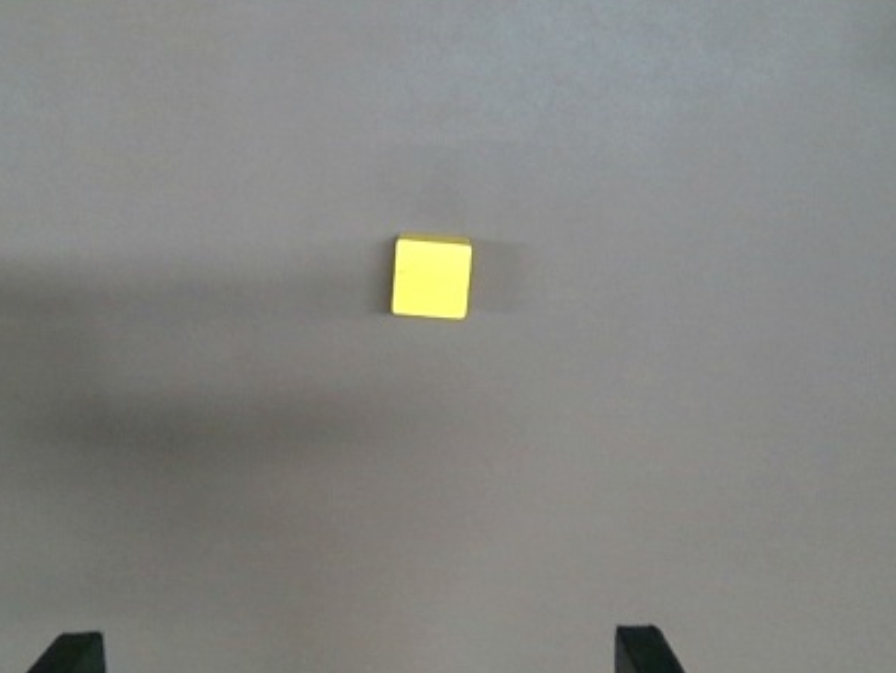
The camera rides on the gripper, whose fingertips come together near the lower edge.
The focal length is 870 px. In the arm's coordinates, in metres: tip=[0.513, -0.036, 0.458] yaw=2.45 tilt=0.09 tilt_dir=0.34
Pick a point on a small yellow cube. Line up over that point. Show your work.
Small yellow cube: at (430, 264)
Going straight down, the gripper lands at: (426, 298)
Error right in the picture ~ 0.003 m
Error up in the picture ~ 0.022 m
Picture right, in the arm's axes = (cos(yaw), sin(yaw)) = (cos(2.45), sin(2.45)) = (-0.770, 0.638)
Picture up, in the arm's axes = (-sin(yaw), cos(yaw)) = (-0.638, -0.770)
Move = error right * picture right + error up * picture up = 0.003 * (-0.770, 0.638) + 0.022 * (-0.638, -0.770) = (-0.016, -0.015) m
Target = tip + move = (0.513, -0.036) + (-0.016, -0.015) = (0.497, -0.051) m
Distance to move = sqrt((-0.016)**2 + (-0.015)**2) = 0.022 m
Lined up before the move (within 0.02 m)? 0.022 >= 0.02, so no
